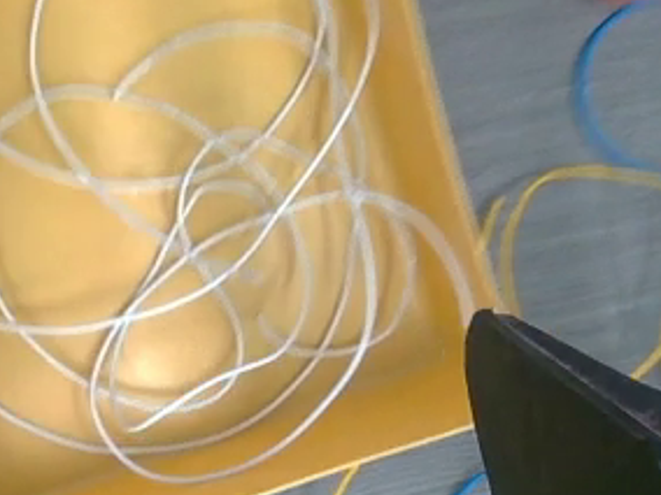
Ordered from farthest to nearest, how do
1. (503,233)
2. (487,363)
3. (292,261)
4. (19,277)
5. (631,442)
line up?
1. (503,233)
2. (292,261)
3. (19,277)
4. (487,363)
5. (631,442)

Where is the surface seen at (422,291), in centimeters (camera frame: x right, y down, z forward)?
(3.2, 1.5, 33.0)

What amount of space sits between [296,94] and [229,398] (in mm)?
107

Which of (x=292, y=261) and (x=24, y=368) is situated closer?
(x=24, y=368)

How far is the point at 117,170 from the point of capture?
0.979 feet

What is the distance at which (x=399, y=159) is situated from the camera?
31.1cm

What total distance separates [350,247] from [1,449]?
0.137 m

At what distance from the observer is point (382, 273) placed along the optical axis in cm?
32.8

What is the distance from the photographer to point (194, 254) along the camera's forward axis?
30.5 centimetres

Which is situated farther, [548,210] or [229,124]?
[548,210]

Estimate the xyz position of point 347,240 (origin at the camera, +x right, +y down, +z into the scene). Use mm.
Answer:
(5, -3, 323)

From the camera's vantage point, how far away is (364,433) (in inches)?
11.53

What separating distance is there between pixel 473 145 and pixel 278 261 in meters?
0.084

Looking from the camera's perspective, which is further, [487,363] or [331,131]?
[331,131]

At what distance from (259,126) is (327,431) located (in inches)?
4.10

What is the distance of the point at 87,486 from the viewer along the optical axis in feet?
0.994

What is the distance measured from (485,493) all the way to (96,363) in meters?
0.153

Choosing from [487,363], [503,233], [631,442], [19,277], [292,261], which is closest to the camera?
[631,442]

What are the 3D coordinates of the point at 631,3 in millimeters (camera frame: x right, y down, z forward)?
(111, -91, 350)

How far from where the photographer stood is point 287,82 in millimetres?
313

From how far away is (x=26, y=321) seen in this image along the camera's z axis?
0.294 metres

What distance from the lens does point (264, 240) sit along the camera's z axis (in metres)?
0.314

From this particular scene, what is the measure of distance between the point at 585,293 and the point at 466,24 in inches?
4.32
